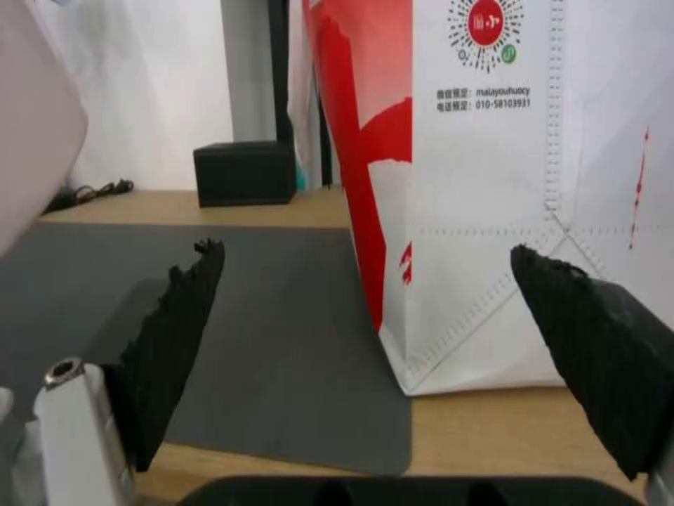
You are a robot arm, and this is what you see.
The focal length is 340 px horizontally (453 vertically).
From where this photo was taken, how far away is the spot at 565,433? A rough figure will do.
~23 cm
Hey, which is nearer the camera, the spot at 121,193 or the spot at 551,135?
the spot at 551,135
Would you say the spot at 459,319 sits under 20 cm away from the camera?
nope
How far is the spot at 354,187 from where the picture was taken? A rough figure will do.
~27 cm
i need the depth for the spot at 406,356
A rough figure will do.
~25 cm
